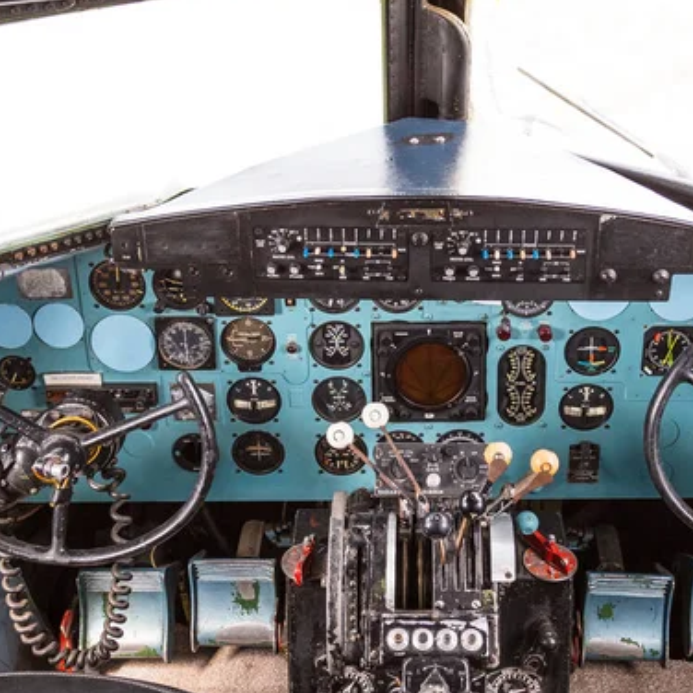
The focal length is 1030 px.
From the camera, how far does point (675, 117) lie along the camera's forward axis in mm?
2541

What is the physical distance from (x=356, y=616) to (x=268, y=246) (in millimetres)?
833

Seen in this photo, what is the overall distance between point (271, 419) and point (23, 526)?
2.92 feet

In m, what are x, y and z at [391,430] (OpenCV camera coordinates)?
(0.13, 0.23, 2.88)

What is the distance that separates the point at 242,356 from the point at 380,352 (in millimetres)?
372

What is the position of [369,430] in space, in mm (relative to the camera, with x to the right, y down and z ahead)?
(66, 231, 2889)

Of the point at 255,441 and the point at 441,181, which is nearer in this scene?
the point at 441,181

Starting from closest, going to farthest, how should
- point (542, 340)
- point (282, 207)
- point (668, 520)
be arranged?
point (282, 207)
point (542, 340)
point (668, 520)

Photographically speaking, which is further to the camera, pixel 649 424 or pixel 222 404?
pixel 222 404

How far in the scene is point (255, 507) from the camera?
334cm

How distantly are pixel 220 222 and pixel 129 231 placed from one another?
0.62 feet

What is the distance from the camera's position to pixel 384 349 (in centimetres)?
274

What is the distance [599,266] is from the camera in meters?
2.19

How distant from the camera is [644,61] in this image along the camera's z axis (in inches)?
101

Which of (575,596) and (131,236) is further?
(575,596)

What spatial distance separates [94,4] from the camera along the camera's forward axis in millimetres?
2265

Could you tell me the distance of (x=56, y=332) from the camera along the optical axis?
2.78 metres

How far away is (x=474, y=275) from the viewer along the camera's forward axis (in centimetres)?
227

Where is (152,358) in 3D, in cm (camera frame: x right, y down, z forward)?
(-52, 3, 281)

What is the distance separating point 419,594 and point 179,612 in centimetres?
131

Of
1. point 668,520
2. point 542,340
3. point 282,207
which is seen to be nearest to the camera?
point 282,207

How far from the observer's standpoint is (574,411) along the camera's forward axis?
2.82 meters

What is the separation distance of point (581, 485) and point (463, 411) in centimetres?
43
